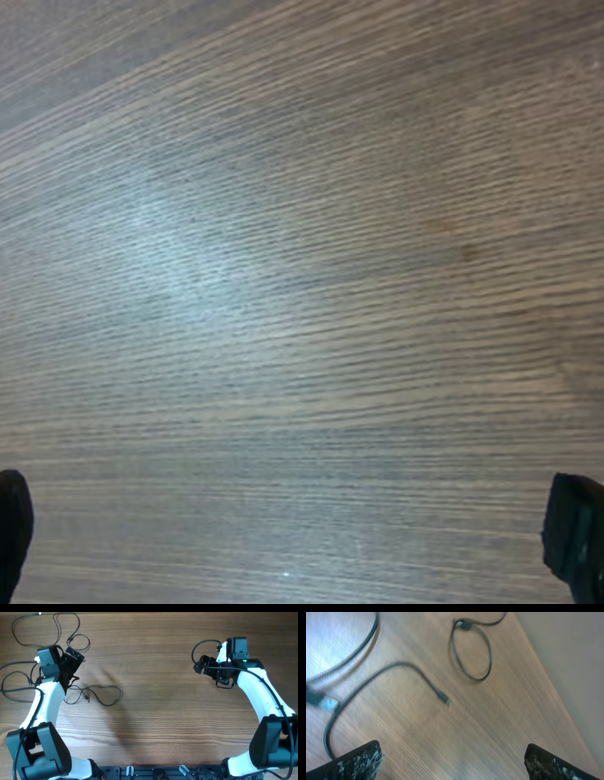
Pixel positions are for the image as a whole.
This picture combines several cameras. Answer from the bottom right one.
> Measured only along the gripper's pointing direction, how far away from the fingertips is the silvery plug at 327,703? Give it in mm. Answer in a sentence.
The approach depth from the fingertips to the silvery plug at 327,703 is about 68 mm.
> The gripper must shift which way to line up with the silvery plug at 327,703, left or right? Answer in a sentence.
To center on the silvery plug at 327,703, the arm must translate left.
